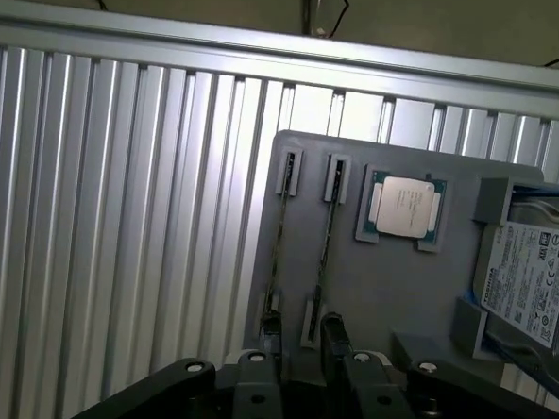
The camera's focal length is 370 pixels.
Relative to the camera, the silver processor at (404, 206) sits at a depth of 0.272 metres.
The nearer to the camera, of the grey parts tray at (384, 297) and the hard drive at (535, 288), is the hard drive.
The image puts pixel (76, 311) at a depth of 0.310 metres.
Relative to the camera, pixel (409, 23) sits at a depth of 1.062 metres.
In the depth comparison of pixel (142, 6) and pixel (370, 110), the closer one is pixel (370, 110).
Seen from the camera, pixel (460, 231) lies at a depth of 0.284 metres.
